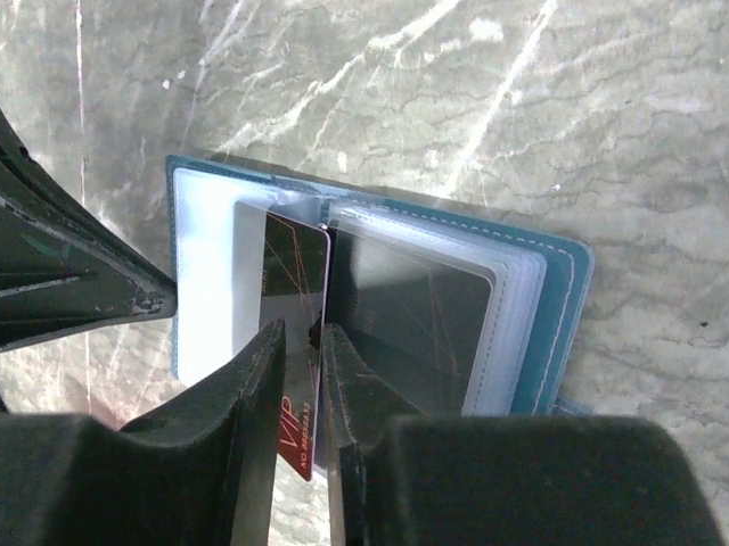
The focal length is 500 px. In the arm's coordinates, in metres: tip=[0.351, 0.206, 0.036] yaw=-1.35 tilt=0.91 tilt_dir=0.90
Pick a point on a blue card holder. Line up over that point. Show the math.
Blue card holder: pixel (568, 255)
Where the gripper would land: (349, 314)
Gap right in the picture ≈ 0.066 m
Gap up in the picture ≈ 0.028 m
Picture right, in the arm's axes = (cos(yaw), sin(yaw)) = (cos(-1.35), sin(-1.35)) = (0.219, -0.976)
Picture up, in the arm's axes = (-sin(yaw), cos(yaw)) = (0.976, 0.219)
Move = gap right × picture right + gap up × picture up = 0.066 × (0.219, -0.976) + 0.028 × (0.976, 0.219) = (0.042, -0.058) m
Goal = tip + move = (0.351, 0.206) + (0.042, -0.058) = (0.393, 0.148) m
Length of the move = √(0.042² + (-0.058)²) = 0.072 m
Lined up before moving (within 0.02 m)? 0.072 ≥ 0.02, so no
